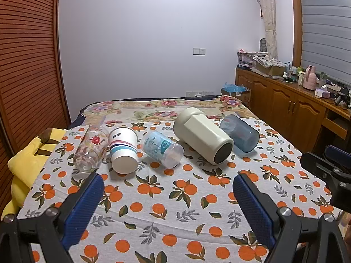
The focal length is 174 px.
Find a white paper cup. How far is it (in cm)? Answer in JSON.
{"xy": [123, 150], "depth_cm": 32.0}
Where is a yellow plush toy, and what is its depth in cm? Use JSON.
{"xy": [25, 162], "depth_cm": 41.4}
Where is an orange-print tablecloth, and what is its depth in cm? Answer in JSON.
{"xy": [165, 222], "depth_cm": 23.8}
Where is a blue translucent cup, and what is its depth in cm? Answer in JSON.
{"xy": [240, 134], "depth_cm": 39.7}
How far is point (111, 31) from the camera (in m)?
1.84
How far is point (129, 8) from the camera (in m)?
1.74
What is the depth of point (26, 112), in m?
0.68
